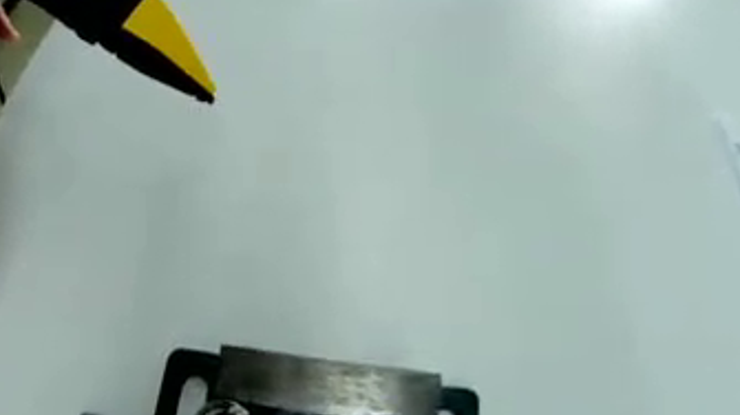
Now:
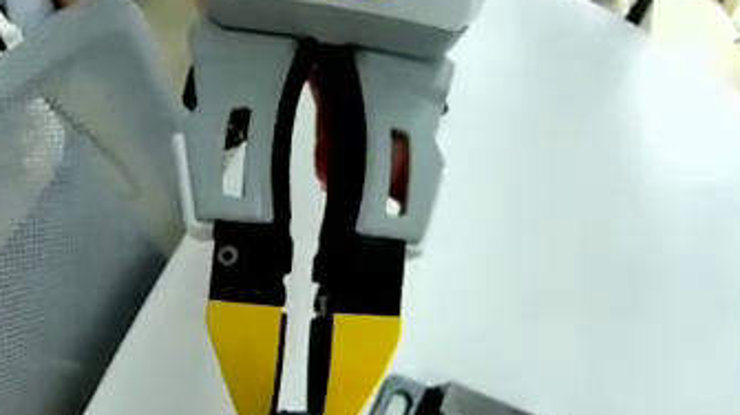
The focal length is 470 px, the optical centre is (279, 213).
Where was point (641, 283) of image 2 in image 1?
[556, 136]
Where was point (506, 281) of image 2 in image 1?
[339, 180]
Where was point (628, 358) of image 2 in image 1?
[563, 240]
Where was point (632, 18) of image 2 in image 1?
out of view
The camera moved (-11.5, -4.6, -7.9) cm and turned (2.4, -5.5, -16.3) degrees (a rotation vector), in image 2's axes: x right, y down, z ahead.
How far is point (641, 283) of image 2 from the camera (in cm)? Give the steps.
Match in image 1: (556, 136)
Lens distortion: too large to triangulate
Depth ~ 32.7 cm
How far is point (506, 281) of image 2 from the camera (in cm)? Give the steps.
Match in image 1: (339, 180)
Lens distortion: too large to triangulate
Depth ~ 32.5 cm
